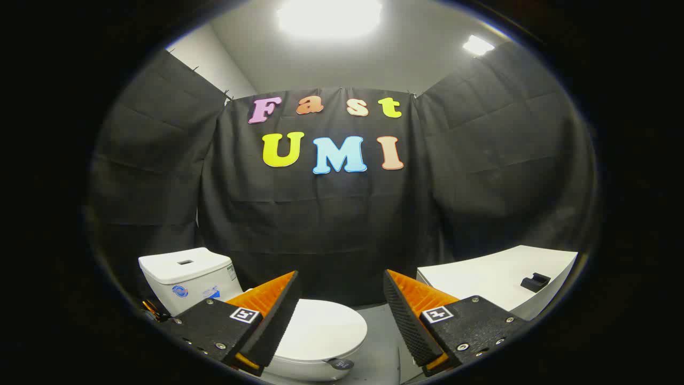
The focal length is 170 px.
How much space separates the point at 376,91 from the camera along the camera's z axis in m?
1.301

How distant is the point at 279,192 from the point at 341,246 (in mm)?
568

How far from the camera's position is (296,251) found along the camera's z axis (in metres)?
1.057

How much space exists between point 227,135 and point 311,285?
4.716 ft

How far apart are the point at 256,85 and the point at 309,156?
2.207 m

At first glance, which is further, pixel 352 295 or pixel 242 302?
pixel 352 295

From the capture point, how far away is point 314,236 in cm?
108.2

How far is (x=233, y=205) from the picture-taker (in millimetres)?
1029

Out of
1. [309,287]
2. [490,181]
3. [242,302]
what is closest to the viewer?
[242,302]

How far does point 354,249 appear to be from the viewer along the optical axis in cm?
110.5

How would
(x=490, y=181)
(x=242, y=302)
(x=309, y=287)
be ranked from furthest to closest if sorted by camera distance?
(x=309, y=287) > (x=490, y=181) > (x=242, y=302)

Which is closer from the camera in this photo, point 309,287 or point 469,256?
point 469,256

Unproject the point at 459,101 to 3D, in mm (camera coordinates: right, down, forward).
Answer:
(813, -819, 890)

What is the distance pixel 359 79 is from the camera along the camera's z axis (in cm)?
188.2

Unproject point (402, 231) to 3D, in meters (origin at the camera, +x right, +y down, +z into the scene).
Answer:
(0.378, 0.252, 1.159)

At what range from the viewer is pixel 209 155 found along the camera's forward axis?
101.9 centimetres

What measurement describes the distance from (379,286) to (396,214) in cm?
61.2

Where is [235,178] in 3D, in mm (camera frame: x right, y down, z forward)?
(-798, -172, 1050)

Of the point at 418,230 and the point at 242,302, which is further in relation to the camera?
the point at 418,230

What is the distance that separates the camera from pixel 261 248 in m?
1.025

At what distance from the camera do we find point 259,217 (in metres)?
1.048

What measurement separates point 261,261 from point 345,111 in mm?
1411

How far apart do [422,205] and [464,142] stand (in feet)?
1.905
